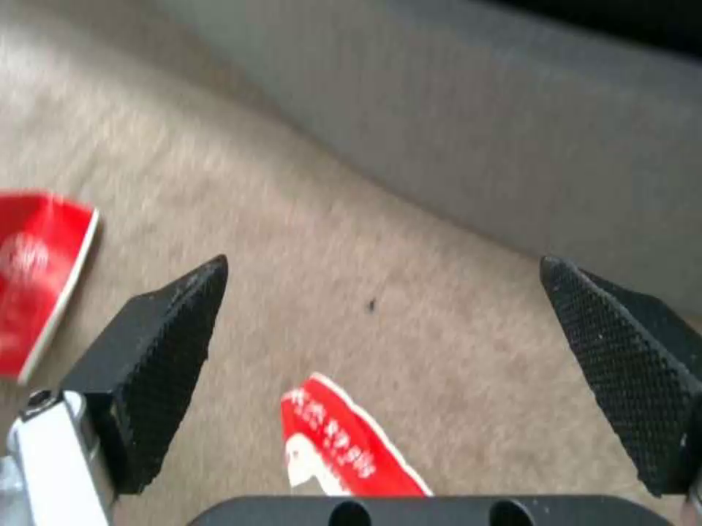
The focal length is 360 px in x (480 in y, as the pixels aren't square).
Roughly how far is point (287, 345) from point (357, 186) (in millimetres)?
193

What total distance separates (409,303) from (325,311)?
0.10 meters

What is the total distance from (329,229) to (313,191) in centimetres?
5.4

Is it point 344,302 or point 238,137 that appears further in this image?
point 238,137

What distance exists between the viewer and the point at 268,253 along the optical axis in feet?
1.48

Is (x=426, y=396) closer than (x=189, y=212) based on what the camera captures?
Yes

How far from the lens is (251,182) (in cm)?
50.3

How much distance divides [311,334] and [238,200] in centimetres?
19.0

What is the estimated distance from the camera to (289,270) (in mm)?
440

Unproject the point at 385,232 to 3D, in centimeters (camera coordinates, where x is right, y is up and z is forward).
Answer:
(4.2, 2.8, 46.4)

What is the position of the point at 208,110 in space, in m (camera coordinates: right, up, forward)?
(-0.230, 0.181, 0.566)

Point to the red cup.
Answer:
(343, 445)

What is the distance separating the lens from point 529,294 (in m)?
0.41

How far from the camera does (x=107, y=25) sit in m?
0.68

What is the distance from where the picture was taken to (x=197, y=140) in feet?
1.77

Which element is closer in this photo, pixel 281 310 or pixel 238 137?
pixel 281 310

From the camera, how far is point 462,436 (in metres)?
0.35

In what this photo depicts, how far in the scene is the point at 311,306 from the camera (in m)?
0.42
